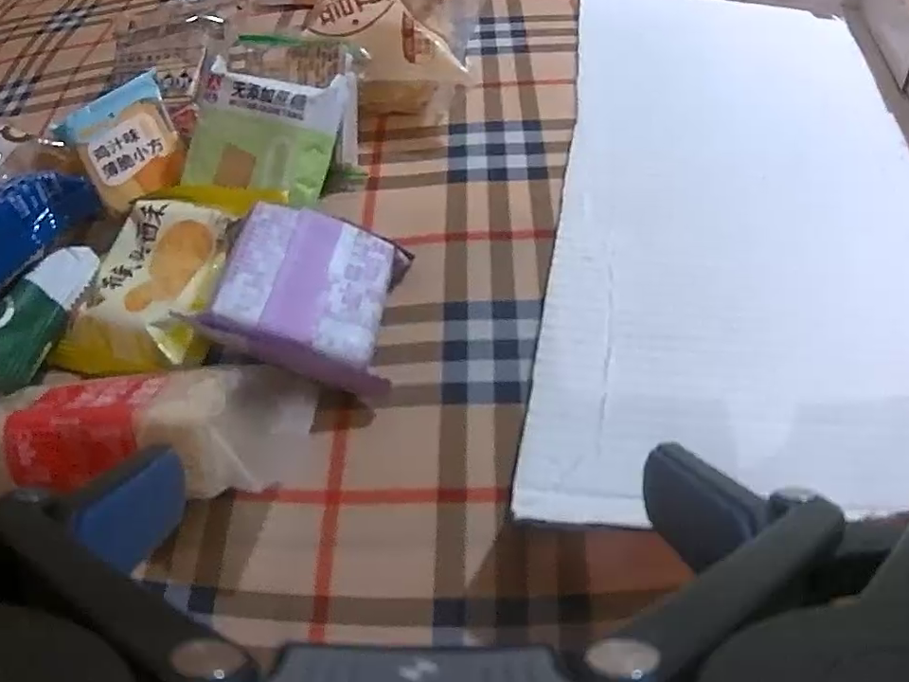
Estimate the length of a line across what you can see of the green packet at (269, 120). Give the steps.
True span ≈ 4.1 cm
Opposite edges: (256, 189), (277, 80)
Span in the image = sqrt((277 - 256)^2 + (189 - 80)^2) = 111 px
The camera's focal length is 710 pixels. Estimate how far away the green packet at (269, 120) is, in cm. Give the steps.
Distance from the camera = focal length * true span / span in the image = 710 * 4.1 / 111 = 26.2 cm
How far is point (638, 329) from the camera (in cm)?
21.7
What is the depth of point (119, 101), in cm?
27.7
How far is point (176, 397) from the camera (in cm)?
18.4
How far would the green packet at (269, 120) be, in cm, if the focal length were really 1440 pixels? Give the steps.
Distance from the camera = focal length * true span / span in the image = 1440 * 4.1 / 111 = 53.2 cm
